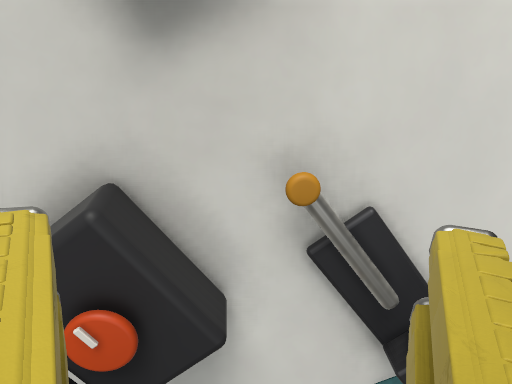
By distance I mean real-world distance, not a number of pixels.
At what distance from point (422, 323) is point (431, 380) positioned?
0.025 metres

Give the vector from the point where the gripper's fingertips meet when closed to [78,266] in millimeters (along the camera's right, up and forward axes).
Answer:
(-101, -17, 103)

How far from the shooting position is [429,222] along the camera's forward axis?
0.316 meters

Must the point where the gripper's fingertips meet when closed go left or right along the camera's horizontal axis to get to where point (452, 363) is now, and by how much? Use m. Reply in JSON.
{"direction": "right", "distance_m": 0.043}

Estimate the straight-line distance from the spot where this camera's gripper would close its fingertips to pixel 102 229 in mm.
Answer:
128

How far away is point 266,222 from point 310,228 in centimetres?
3.4

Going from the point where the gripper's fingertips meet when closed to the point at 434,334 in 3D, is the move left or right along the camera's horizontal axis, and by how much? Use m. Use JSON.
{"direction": "right", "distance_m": 0.048}

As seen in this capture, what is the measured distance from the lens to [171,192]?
0.959 ft

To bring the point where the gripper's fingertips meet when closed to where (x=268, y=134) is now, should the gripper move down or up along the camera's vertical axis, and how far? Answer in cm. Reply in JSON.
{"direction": "up", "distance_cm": 6.6}

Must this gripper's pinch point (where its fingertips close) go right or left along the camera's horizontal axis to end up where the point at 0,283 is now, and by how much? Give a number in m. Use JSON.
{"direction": "left", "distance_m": 0.053}

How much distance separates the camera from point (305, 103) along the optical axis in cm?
27.5

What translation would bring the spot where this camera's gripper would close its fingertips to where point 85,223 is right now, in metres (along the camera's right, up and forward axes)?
(-0.093, 0.009, 0.094)

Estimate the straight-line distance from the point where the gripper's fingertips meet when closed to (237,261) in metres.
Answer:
0.175

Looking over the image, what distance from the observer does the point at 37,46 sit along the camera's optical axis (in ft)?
0.823

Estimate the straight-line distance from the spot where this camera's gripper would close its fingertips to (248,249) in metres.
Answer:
0.171

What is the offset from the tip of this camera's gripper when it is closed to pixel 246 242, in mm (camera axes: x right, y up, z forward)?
(-3, -11, 167)

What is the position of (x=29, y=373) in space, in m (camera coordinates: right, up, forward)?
(-0.040, -0.032, 0.073)

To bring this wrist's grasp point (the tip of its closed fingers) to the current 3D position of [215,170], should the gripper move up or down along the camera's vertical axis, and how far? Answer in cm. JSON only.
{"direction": "up", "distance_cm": 4.2}

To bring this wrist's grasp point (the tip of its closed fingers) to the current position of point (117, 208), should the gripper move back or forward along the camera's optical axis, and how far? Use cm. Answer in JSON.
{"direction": "forward", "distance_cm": 11.7}

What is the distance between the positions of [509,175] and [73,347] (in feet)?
1.042
